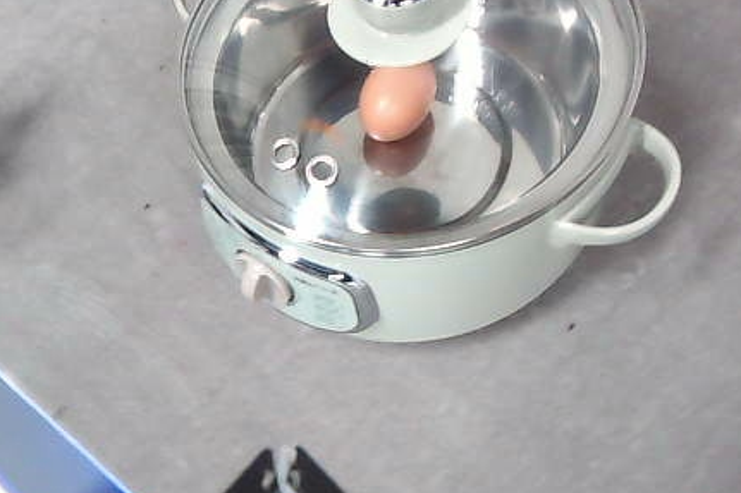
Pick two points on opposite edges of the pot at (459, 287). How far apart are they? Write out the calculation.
Real size ≈ 22.5 cm
Edge pixels: (193, 156), (643, 75)
Size in the image = √((643 - 193)² + (156 - 75)²) = 457 px
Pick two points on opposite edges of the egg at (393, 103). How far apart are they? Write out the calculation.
Real size ≈ 4.5 cm
Edge pixels: (358, 107), (433, 100)
Size in the image = √((433 - 358)² + (107 - 100)²) = 75 px
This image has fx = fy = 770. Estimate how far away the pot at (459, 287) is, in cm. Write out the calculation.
Distance from the camera = focal length · real size / size in the image = 770 · 22.5 / 457 = 37.9 cm
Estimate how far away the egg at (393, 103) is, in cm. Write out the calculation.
Distance from the camera = focal length · real size / size in the image = 770 · 4.5 / 75 = 46.2 cm
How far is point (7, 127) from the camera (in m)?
0.600
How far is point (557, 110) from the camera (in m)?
0.443
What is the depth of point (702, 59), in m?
0.536
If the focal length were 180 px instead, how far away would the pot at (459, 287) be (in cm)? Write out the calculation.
Distance from the camera = focal length · real size / size in the image = 180 · 22.5 / 457 = 8.9 cm
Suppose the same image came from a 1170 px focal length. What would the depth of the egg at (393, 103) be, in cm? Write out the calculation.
Distance from the camera = focal length · real size / size in the image = 1170 · 4.5 / 75 = 70.2 cm
